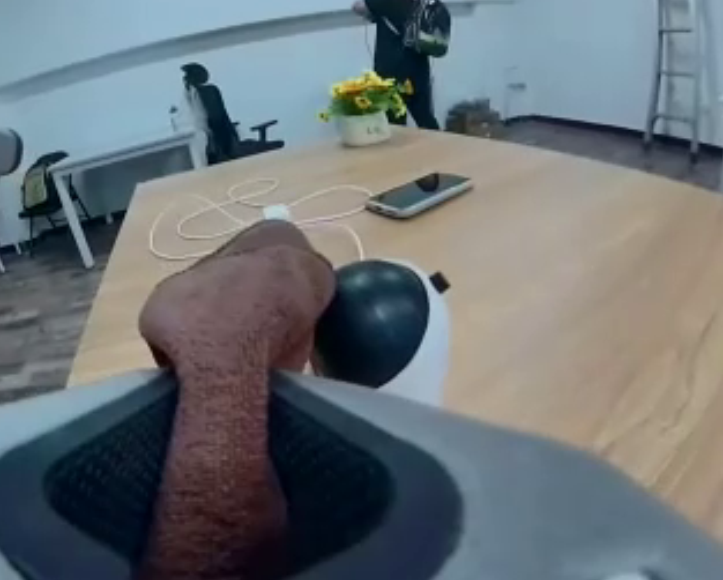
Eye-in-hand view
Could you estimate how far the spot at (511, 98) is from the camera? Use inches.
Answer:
153.9 inches
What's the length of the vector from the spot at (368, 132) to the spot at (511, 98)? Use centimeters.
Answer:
402.3 centimeters
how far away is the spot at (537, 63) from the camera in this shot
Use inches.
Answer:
142.5 inches
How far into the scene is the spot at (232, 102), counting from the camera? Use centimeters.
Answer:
252.1 centimeters
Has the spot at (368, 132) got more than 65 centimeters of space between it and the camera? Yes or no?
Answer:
yes
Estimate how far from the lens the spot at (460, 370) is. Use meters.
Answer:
0.256 meters
